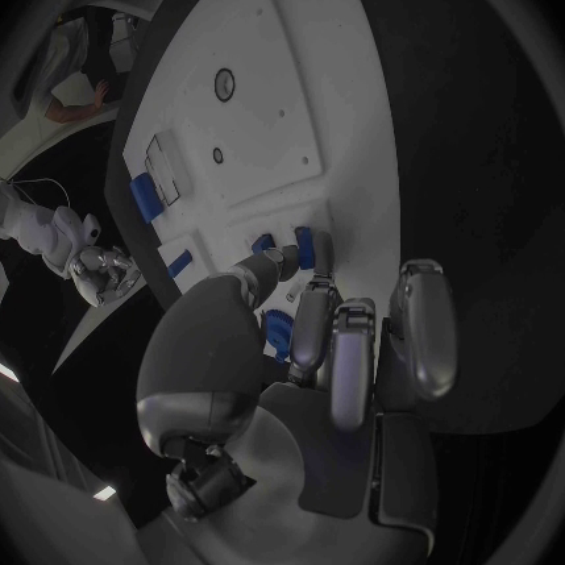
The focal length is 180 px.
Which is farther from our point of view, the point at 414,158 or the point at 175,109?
the point at 175,109

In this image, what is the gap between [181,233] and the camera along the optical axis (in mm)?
256

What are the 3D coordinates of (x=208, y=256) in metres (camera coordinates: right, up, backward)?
(-0.106, 0.030, -0.244)

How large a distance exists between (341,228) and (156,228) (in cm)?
33.8

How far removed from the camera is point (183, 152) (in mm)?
166

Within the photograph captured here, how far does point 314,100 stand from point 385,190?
68mm

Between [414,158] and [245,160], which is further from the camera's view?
[245,160]

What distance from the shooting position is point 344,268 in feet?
0.500

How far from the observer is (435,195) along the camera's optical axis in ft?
0.298

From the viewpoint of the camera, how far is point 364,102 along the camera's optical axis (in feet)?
0.269

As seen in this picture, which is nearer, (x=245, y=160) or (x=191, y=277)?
(x=245, y=160)

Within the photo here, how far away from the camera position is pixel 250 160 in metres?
0.130

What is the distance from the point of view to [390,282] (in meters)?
0.136

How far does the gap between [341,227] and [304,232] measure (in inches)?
1.17

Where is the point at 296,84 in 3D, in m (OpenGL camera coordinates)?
(0.009, 0.100, -0.086)

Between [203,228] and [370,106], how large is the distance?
21.3cm

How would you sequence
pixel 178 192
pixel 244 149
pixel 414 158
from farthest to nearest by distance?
pixel 178 192, pixel 244 149, pixel 414 158

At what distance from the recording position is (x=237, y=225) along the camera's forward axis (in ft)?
0.576

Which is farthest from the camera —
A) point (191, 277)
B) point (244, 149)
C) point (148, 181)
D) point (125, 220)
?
point (125, 220)

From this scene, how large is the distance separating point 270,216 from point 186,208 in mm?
142

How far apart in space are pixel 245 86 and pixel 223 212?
4.34 inches

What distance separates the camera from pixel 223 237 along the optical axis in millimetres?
210

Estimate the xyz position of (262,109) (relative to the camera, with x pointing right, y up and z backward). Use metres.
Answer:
(-0.014, 0.097, -0.104)
